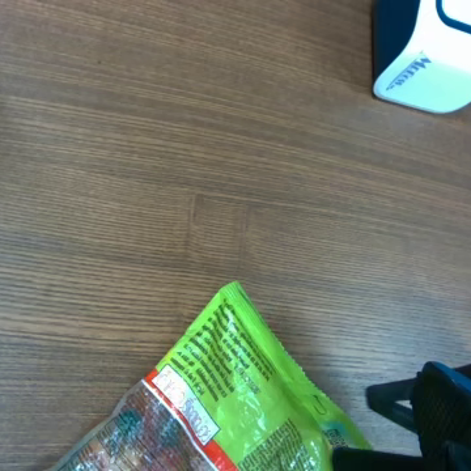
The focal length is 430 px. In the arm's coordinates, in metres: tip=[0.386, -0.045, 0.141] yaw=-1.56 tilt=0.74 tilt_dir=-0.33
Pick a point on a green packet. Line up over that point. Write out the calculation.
Green packet: at (225, 411)
Where the gripper would land: (122, 357)
Offset right in the picture ≈ 0.054 m
Offset up in the picture ≈ -0.028 m
Picture right, in the arm's axes = (cos(yaw), sin(yaw)) = (cos(-1.56), sin(-1.56)) = (0.011, -1.000)
Picture up, in the arm's axes = (-sin(yaw), cos(yaw)) = (1.000, 0.011)
Move = offset right * picture right + offset up * picture up = 0.054 * (0.011, -1.000) + (-0.028) * (1.000, 0.011) = (-0.027, -0.054) m
Goal = tip + move = (0.386, -0.045) + (-0.027, -0.054) = (0.359, -0.099) m
Distance to move = sqrt((-0.027)^2 + (-0.054)^2) = 0.060 m
Lined up before moving (within 0.02 m)? 0.060 >= 0.02, so no
